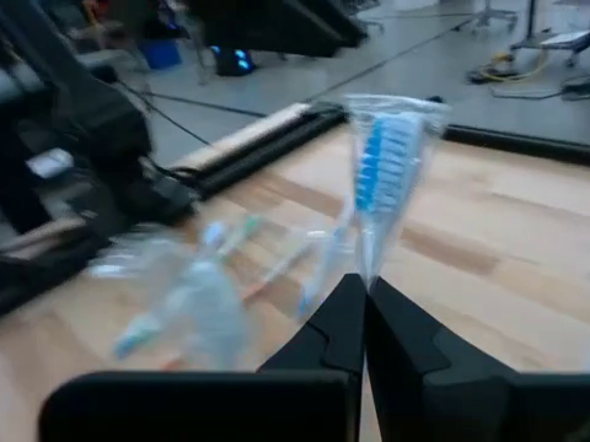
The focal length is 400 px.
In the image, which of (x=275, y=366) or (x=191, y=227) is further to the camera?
(x=191, y=227)

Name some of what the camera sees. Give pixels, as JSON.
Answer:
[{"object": "wrapped toothbrush", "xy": [376, 166]}]

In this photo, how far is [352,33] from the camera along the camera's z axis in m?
0.255

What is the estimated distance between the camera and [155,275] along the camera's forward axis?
0.448 metres

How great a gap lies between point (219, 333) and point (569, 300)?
28.8 centimetres

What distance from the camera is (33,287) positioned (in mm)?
457

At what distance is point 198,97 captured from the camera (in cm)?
461.5

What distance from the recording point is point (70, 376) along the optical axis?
0.354 m

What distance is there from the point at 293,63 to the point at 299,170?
4835mm

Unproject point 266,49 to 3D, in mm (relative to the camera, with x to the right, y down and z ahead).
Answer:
(-17, -101, 236)

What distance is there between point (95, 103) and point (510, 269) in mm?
453

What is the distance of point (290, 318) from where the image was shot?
34.9 centimetres

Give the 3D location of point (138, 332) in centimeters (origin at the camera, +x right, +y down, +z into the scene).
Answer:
(-14.3, 10.2, 37.5)

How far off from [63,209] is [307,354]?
663mm

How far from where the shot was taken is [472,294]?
0.322 metres

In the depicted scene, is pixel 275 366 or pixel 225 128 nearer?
pixel 275 366

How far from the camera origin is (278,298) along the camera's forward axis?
14.66 inches

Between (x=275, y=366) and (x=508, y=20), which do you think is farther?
(x=508, y=20)
